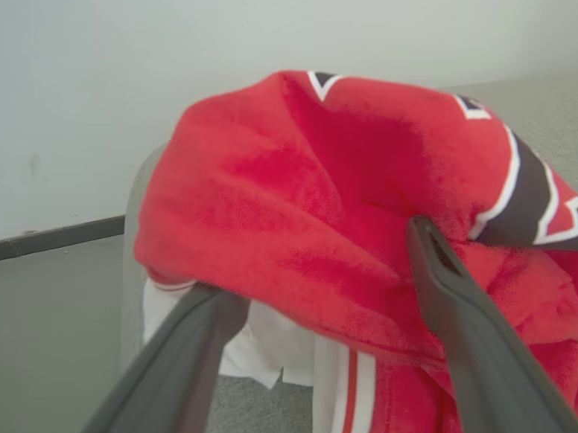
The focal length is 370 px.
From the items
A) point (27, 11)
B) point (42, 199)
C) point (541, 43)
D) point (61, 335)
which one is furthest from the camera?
point (541, 43)

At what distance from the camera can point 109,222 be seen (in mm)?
786

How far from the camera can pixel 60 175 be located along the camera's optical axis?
0.69 metres

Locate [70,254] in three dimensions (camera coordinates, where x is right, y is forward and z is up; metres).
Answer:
(-0.439, 0.764, -0.077)

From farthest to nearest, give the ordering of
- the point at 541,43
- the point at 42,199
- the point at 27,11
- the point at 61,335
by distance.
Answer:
the point at 541,43
the point at 42,199
the point at 61,335
the point at 27,11

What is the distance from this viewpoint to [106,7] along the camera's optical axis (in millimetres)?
534

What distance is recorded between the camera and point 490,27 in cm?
73.1

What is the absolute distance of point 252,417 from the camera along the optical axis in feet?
0.64

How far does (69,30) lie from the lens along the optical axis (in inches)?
21.32

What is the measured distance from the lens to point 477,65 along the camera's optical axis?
78.9 cm

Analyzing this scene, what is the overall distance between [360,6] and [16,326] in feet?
2.67

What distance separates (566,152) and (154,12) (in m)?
0.57

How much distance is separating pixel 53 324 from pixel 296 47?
64.3 cm

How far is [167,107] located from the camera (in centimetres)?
66.2

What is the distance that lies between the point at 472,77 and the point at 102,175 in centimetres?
80.5

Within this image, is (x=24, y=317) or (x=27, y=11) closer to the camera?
(x=27, y=11)

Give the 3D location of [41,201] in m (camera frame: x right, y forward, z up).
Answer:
(-0.465, 0.715, 0.029)

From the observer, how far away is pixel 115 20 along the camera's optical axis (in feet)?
1.80

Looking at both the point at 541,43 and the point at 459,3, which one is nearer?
the point at 459,3

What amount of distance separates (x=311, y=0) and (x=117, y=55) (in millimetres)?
322

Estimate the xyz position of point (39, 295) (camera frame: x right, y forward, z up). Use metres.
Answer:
(-0.457, 0.697, -0.146)

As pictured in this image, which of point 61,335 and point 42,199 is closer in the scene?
point 61,335

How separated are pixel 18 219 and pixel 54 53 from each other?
0.34 metres
